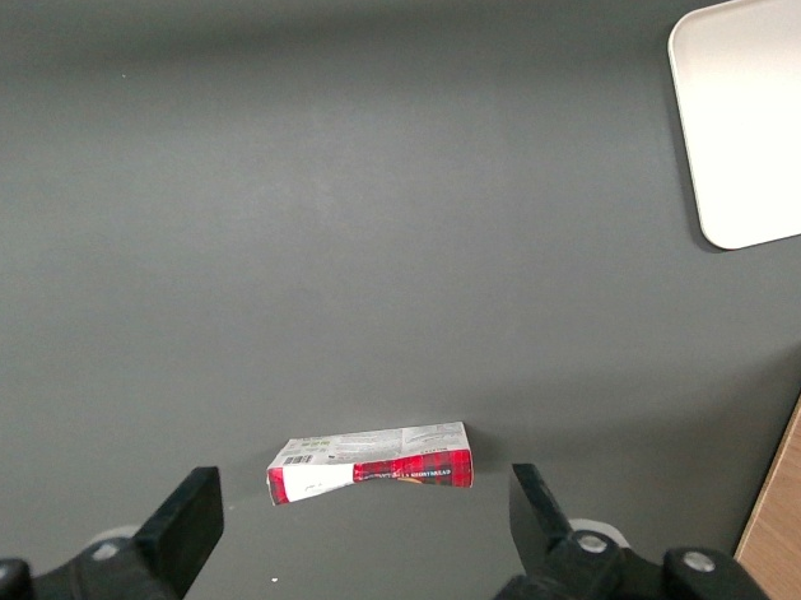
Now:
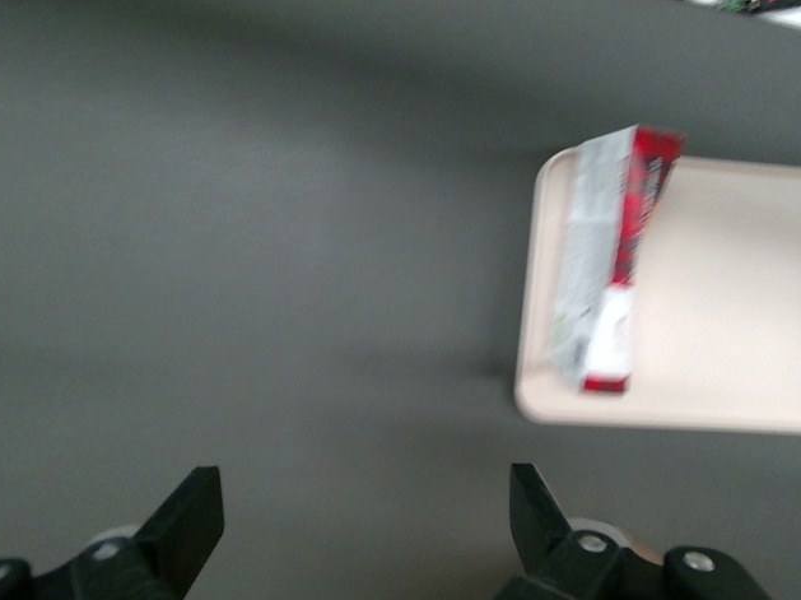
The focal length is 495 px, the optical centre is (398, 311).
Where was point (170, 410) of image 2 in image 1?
[425, 333]
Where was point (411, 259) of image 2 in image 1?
[582, 150]
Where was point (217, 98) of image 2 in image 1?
[396, 77]
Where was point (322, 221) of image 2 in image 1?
[503, 143]
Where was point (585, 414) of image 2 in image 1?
[773, 234]
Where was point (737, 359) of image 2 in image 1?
out of view
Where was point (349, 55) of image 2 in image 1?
[486, 8]
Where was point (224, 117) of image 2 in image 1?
[406, 89]
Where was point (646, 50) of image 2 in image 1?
out of view
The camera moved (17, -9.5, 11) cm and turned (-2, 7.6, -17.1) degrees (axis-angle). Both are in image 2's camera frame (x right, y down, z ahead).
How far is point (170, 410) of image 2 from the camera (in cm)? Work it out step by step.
Same point in image 1: (425, 333)
Lens distortion: small
Corrected for the turn = (425, 333) rotated by (2, -7.6, 17.1) degrees = (355, 313)
Parallax in x = 355 - 170 = 185 px
Pixels from centre = 355 - 398 = -43 px
Depth = (focal length * move right - pixels from centre * move ahead) / parallax = (495 * 17 - (-43) * 11) / 185 = (8415 - (-473)) / 185 = 8888 / 185 = 48.0 cm
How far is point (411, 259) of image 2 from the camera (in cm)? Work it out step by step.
Same point in image 1: (582, 150)
Lens distortion: small
Corrected for the turn = (582, 150) rotated by (2, -7.6, 17.1) degrees = (552, 188)
Parallax in x = 552 - 411 = 141 px
Pixels from centre = 552 - 398 = 154 px
Depth = (focal length * move right - pixels from centre * move ahead) / parallax = (495 * 17 - 154 * 11) / 141 = (8415 - 1694) / 141 = 6721 / 141 = 47.7 cm
